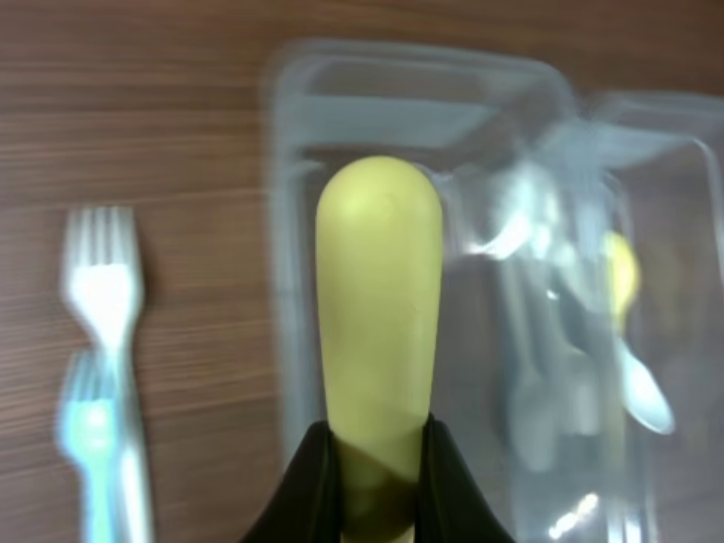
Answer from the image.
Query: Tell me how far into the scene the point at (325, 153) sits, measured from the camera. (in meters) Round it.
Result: 0.28 m
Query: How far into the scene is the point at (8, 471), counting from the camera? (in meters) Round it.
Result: 0.22 m
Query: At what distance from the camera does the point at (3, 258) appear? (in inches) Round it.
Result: 9 in
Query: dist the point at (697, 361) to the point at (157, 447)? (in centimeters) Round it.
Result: 37 cm
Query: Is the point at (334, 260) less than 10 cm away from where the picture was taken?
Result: yep
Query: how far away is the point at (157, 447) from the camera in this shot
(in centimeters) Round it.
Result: 24 cm
